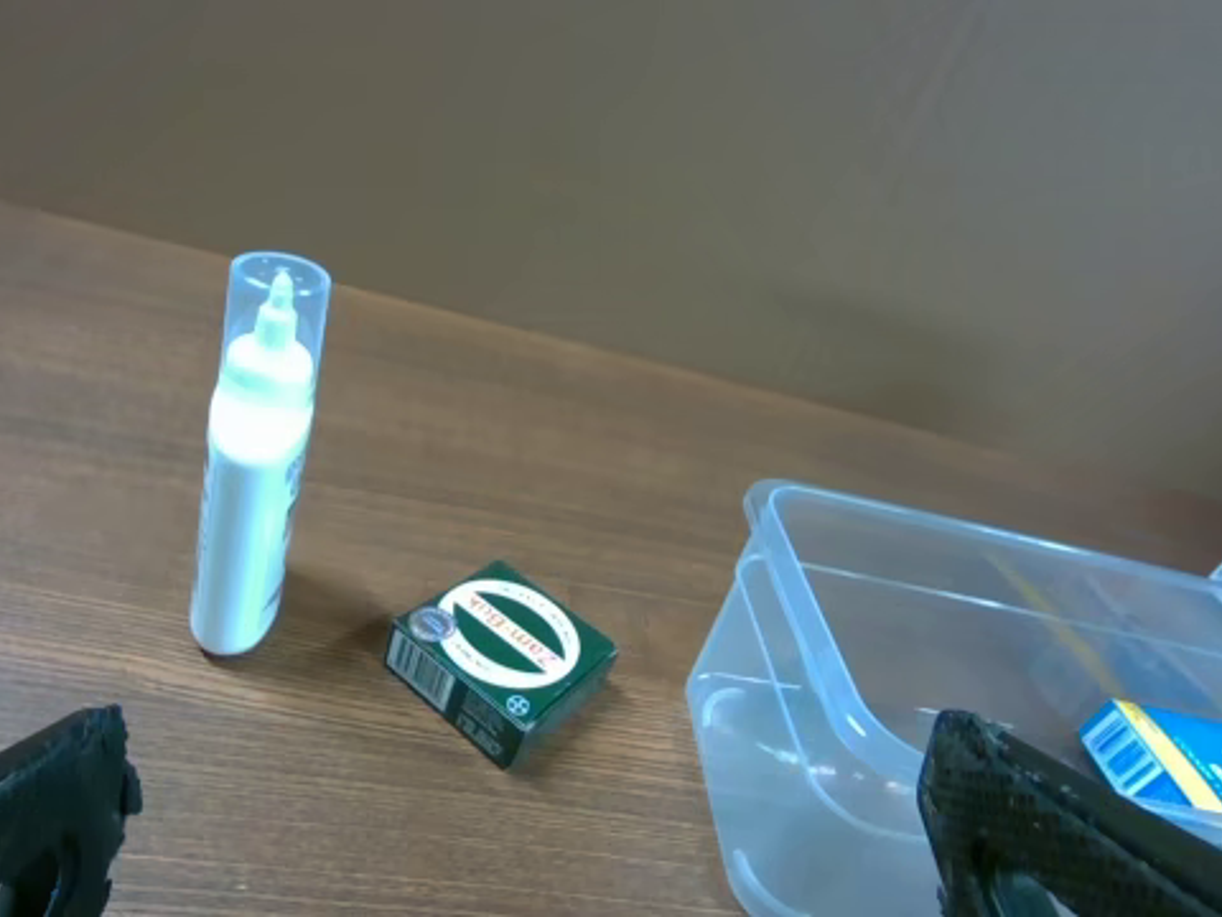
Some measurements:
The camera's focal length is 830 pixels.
Input: Which side of centre would the barcoded pack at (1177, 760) appear on in a copy of this photo wrongly mirrored left-to-right once, left or right?
Options: right | left
Output: left
Input: Is the barcoded pack neither right of the centre nor in the exact middle of the photo?
Options: no | yes
Output: no
